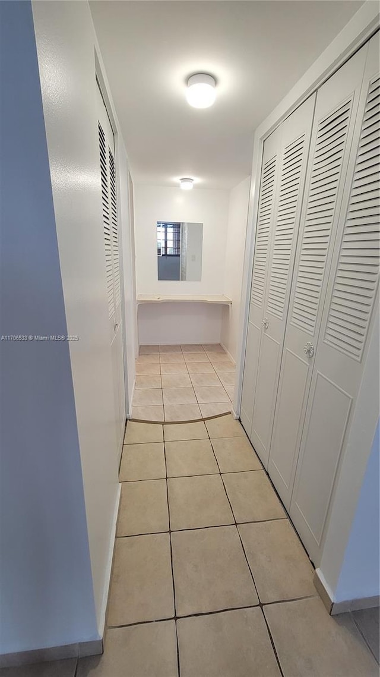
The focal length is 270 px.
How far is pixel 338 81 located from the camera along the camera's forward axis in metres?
1.17

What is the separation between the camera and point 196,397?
2869mm

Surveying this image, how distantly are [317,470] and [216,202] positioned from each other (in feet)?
12.0

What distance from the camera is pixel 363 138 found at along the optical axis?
103cm

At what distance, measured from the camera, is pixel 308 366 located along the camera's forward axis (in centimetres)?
137

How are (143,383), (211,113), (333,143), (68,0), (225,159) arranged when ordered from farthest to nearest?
(143,383) > (225,159) > (211,113) > (333,143) > (68,0)

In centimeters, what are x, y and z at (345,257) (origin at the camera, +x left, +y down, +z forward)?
(-64, -34, 112)

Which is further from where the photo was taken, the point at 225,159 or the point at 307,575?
the point at 225,159

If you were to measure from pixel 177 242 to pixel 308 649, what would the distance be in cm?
395

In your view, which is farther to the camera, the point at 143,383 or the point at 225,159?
the point at 143,383

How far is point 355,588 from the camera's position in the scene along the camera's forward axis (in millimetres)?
1141

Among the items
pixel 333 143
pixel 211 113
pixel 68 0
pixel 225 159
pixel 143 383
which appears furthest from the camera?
pixel 143 383

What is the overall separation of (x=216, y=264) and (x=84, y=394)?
11.8 feet

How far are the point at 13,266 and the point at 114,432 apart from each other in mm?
1108

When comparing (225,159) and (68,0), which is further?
(225,159)

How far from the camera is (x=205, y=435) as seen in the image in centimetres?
225

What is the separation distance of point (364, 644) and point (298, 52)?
99.1 inches

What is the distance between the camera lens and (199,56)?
127 centimetres

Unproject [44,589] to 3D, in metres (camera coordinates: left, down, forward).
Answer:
(0.49, 0.84, 0.91)

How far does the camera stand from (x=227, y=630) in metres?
1.09

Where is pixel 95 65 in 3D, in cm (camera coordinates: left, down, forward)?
(42, -122, 122)

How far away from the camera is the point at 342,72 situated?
1142 mm

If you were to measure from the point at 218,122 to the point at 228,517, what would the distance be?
2.53 m
